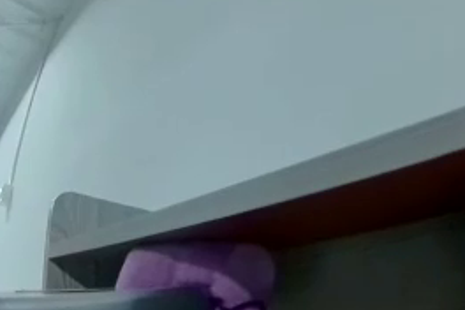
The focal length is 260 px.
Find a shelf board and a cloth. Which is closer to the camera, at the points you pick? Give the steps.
Shelf board: at (395, 148), depth ≈ 6.6 cm
Cloth: at (198, 279), depth ≈ 12.9 cm
Comparison: 6.6 < 12.9
Closer: shelf board
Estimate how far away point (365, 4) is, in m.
0.211
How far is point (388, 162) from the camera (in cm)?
6.7
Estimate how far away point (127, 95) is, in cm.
47.2
